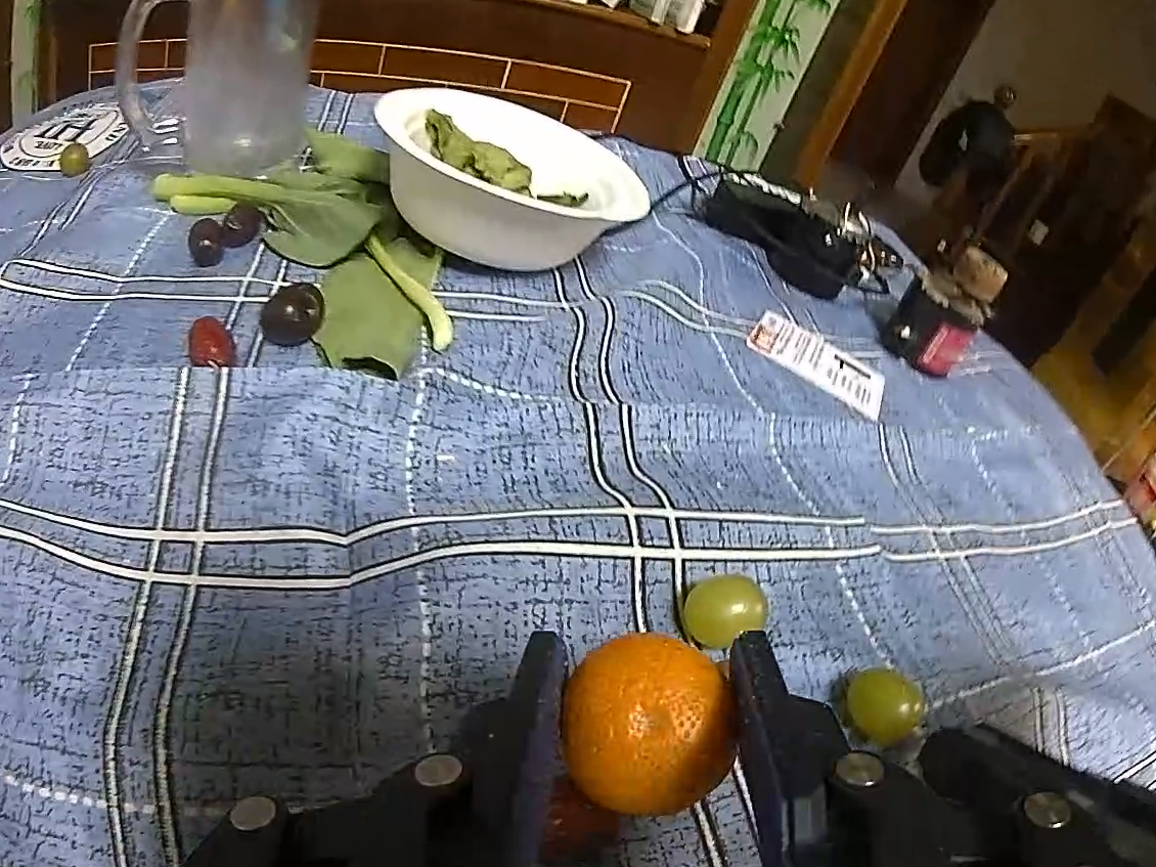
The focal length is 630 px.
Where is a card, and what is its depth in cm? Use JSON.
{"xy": [818, 361], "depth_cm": 35.1}
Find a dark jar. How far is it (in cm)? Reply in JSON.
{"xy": [939, 323], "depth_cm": 37.5}
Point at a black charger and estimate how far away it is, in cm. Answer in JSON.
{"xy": [786, 236], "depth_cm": 41.2}
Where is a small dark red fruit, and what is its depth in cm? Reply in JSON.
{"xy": [576, 825], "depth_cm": 13.3}
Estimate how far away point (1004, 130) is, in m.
2.349
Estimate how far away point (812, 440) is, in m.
0.289
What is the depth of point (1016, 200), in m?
2.668
